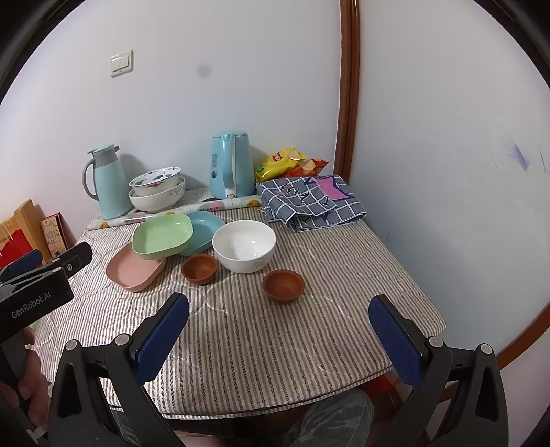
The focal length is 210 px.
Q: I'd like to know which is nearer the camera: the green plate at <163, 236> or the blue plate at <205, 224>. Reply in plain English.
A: Of the green plate at <163, 236> and the blue plate at <205, 224>, the shallower in depth is the green plate.
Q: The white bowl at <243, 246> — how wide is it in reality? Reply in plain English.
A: Width-wise, the white bowl at <243, 246> comes in at 4.6 inches.
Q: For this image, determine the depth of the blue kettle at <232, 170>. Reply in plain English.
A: The blue kettle at <232, 170> appears at a camera distance of 20.9 inches.
